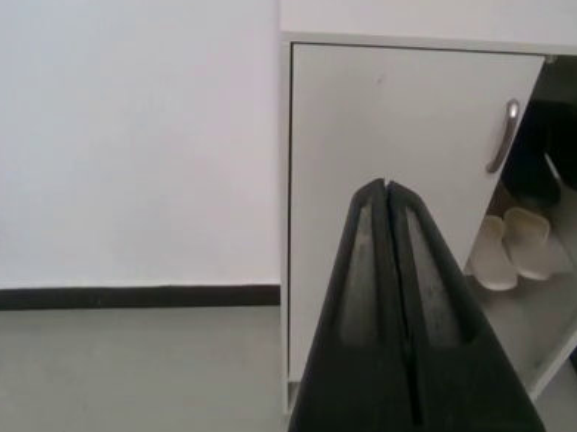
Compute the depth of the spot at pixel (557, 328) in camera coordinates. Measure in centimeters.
74.2 cm.
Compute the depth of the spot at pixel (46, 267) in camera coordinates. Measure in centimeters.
94.9 cm.
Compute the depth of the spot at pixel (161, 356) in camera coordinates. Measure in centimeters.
95.2 cm.
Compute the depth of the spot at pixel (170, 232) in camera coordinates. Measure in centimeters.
89.1 cm.
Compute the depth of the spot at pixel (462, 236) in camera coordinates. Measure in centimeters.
54.7 cm.
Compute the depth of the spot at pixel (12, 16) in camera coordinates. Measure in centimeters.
64.4 cm.
